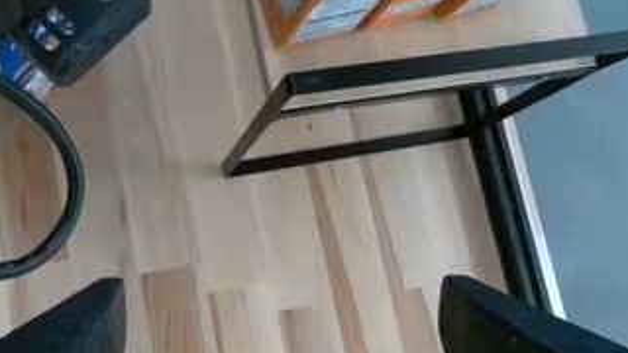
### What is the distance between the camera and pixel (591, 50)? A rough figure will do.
Looks like 35 centimetres.

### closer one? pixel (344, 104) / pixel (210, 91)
Pixel (344, 104) is nearer.

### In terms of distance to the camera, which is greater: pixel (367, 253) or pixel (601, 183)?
It would be pixel (601, 183).

